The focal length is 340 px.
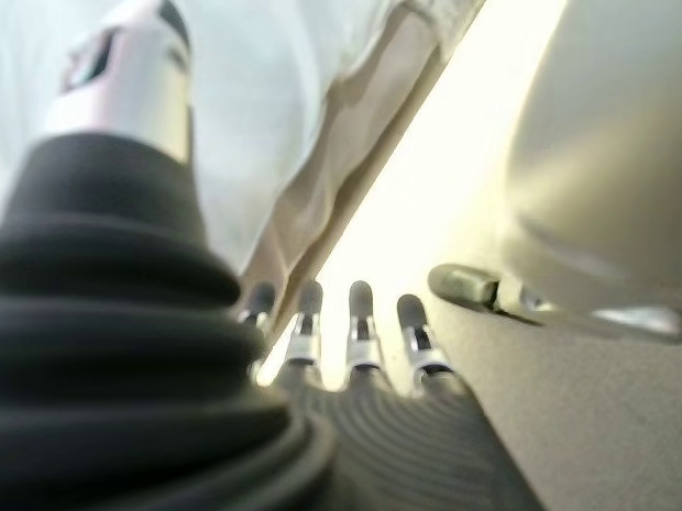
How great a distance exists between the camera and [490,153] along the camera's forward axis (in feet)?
1.902

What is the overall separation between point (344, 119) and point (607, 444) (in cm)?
56.8

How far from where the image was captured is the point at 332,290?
586mm

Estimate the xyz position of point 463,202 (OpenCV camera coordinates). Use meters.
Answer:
(0.200, -0.089, 0.579)

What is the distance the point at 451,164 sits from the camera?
1.922 ft

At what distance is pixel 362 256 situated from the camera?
0.590m

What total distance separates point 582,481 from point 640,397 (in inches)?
5.59

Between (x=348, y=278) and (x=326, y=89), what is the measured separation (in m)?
0.325

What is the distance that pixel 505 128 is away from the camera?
579 millimetres

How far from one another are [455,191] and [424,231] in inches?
3.28

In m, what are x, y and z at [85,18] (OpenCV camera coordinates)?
(-0.223, -0.207, 0.282)

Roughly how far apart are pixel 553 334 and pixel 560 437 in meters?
0.141

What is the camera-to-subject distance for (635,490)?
520 mm

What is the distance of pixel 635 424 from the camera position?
0.525m

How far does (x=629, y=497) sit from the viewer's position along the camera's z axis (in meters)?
0.520

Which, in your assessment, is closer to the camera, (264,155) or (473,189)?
(264,155)

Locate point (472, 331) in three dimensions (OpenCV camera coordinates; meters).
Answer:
(0.199, 0.114, 0.554)

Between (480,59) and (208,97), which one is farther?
(480,59)

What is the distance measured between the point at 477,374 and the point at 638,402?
0.686ft

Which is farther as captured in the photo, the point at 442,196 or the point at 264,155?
the point at 442,196

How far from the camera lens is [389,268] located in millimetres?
583
